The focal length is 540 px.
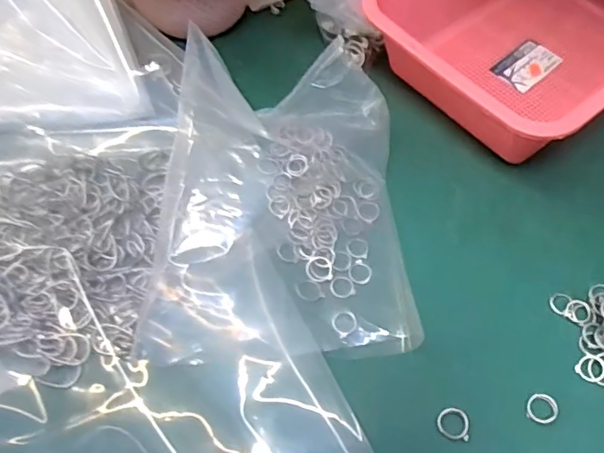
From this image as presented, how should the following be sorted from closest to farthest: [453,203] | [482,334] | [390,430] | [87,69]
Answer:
[390,430] → [482,334] → [453,203] → [87,69]

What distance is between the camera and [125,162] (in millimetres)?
477

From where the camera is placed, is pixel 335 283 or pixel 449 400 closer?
pixel 449 400

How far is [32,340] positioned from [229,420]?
153mm

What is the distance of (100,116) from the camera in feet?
1.651

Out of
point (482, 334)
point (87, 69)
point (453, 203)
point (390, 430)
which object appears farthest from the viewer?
point (87, 69)

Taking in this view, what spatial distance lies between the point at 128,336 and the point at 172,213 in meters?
0.097

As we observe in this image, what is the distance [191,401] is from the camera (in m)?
0.370

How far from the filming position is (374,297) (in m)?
0.411

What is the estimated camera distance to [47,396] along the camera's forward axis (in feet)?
1.233

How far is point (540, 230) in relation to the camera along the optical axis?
43.4cm

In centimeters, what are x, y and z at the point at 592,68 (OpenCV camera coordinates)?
(29.2, -15.7, 52.6)

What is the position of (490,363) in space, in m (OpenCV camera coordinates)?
(0.139, 0.101, 0.379)

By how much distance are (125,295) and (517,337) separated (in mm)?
297

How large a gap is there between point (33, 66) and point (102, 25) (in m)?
0.082

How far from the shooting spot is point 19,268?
1.370 feet

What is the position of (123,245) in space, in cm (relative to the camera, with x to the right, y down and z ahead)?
(-13.5, 1.6, 42.8)

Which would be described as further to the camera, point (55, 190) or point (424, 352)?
point (55, 190)

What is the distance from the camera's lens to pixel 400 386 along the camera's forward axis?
369 millimetres

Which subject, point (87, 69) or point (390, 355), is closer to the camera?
point (390, 355)

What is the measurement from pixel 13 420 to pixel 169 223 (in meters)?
0.167

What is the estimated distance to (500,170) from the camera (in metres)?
0.467

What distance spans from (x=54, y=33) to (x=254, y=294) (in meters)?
0.307
